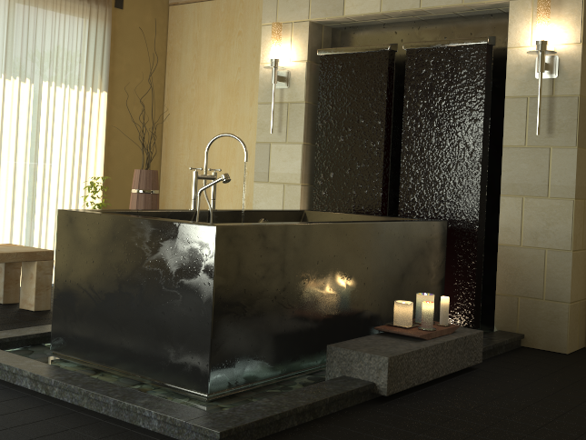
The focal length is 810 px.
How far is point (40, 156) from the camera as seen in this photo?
632 cm

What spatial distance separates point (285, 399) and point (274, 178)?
311 centimetres

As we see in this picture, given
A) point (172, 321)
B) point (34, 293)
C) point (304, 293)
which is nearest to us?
point (172, 321)

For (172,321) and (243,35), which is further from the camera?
(243,35)

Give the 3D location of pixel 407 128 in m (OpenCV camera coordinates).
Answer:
(0.78, -0.63, 5.51)

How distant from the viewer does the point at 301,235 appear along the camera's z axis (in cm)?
382

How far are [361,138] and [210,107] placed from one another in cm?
182

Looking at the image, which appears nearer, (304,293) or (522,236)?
(304,293)

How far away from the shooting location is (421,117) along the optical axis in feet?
17.9

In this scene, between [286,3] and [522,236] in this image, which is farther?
[286,3]

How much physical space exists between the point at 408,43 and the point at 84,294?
2.89 m

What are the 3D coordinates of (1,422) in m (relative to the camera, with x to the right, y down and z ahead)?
(-1.09, 0.75, 3.02)

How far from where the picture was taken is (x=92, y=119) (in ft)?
21.9

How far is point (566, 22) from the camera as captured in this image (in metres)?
4.84

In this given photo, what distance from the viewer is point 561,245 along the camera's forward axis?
16.0ft

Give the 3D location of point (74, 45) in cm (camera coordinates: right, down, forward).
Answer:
(-179, -142, 646)

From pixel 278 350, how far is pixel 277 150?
8.79 feet

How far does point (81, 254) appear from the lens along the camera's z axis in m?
3.86

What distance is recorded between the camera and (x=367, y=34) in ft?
19.8

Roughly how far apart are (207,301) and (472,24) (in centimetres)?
316

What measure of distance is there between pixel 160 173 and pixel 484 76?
3.36 m

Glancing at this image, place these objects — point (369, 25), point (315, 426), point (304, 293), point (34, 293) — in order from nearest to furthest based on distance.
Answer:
point (315, 426) < point (304, 293) < point (34, 293) < point (369, 25)

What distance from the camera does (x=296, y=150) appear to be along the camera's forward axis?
6.06 meters
